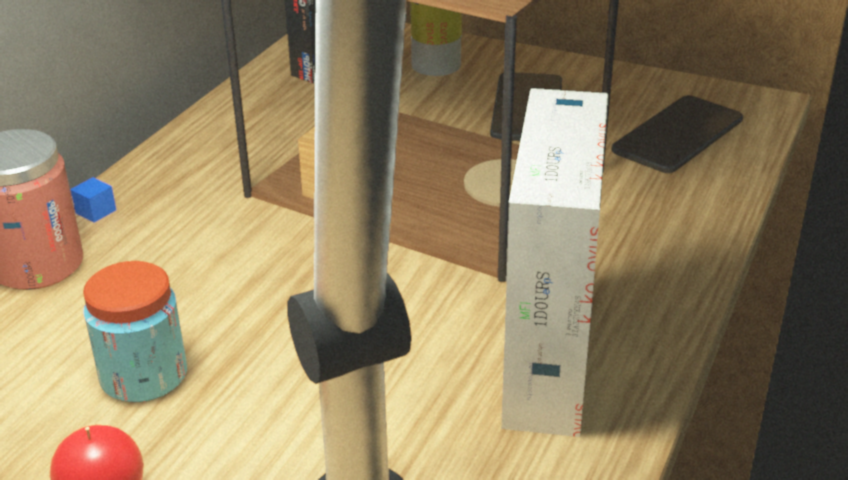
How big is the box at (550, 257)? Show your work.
Real span ≈ 26.0 cm
Edge pixels: (537, 432), (563, 91)
Span in pixels = sqrt((563 - 537)^2 + (432 - 91)^2) = 342 px
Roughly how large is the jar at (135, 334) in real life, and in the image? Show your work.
Real span ≈ 11.0 cm
Edge pixels: (121, 262), (148, 400)
Span in pixels = sqrt((148 - 121)^2 + (400 - 262)^2) = 141 px
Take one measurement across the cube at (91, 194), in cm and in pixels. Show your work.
Real span ≈ 3.8 cm
Edge pixels: (85, 182), (102, 217)
Span in pixels = sqrt((102 - 85)^2 + (217 - 182)^2) = 39 px
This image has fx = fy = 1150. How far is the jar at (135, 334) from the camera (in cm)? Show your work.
Depth = focal length * real span / span in pixels = 1150 * 11.0 / 141 = 89.7 cm
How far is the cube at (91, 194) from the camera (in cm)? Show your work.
Depth = focal length * real span / span in pixels = 1150 * 3.8 / 39 = 112.1 cm
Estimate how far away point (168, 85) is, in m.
1.371
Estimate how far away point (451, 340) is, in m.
0.964
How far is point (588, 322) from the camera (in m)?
0.805
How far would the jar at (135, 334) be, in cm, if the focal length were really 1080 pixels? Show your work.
Depth = focal length * real span / span in pixels = 1080 * 11.0 / 141 = 84.3 cm
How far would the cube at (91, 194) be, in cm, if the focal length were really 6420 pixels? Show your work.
Depth = focal length * real span / span in pixels = 6420 * 3.8 / 39 = 625.5 cm
